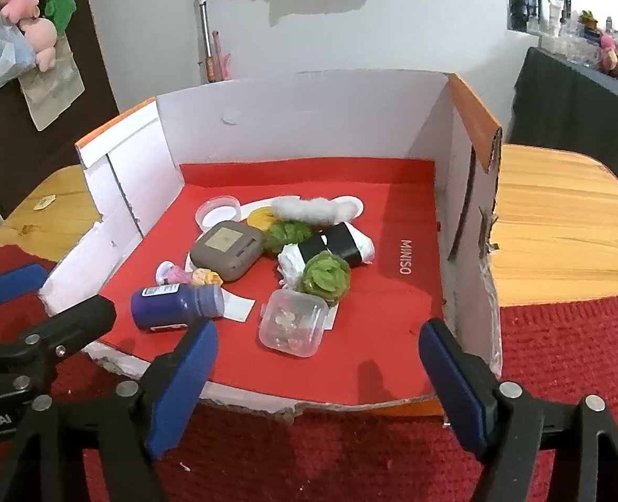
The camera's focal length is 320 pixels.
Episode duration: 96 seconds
<question>Give me the depth of the grey case @ (227, 251).</question>
<answer>About 0.222 meters.</answer>
<question>Is the wooden table @ (571, 228) further away from the camera than the purple bottle @ (178, 306)? Answer yes or no.</question>
<answer>Yes.</answer>
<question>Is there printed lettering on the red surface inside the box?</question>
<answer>Yes, there is white lettering printed on the red surface.</answer>
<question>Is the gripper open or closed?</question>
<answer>It is open.</answer>
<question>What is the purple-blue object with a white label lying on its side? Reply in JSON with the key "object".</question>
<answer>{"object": "bottle"}</answer>
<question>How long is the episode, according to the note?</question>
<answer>The episode lasts 96 seconds.</answer>
